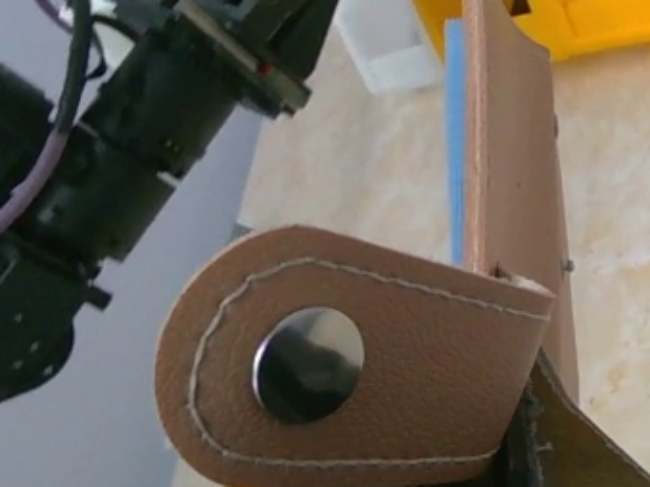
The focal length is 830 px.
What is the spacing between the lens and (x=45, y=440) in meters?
0.861

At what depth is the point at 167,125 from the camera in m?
0.422

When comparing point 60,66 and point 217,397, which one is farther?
point 60,66

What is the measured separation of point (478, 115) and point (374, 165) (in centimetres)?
56.2

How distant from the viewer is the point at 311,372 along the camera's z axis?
0.247 ft

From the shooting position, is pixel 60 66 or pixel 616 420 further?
pixel 60 66

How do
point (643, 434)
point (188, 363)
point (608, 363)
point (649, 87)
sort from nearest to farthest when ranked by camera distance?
point (188, 363) → point (643, 434) → point (608, 363) → point (649, 87)

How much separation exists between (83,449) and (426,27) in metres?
0.565

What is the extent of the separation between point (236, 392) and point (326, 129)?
73.6 cm

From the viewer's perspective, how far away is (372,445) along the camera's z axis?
0.259 ft

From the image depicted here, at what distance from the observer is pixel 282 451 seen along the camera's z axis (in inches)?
2.95

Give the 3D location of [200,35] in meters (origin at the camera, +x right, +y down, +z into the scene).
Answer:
(-0.055, -0.096, 0.403)

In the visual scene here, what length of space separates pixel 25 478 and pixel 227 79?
56.3 centimetres

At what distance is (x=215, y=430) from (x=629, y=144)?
0.378 m

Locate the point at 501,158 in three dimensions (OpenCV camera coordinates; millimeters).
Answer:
(26, -12, 119)

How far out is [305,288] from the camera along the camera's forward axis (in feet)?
0.244

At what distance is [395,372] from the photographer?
0.260ft

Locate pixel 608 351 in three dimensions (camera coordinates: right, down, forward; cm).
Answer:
(13.3, 5.1, 37.4)

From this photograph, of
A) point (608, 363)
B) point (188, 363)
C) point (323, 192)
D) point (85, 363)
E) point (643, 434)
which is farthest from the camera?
point (85, 363)

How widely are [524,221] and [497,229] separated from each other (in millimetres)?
10

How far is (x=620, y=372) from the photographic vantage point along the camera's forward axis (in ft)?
1.190

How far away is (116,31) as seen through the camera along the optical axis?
17.94 inches

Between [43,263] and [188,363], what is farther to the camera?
[43,263]
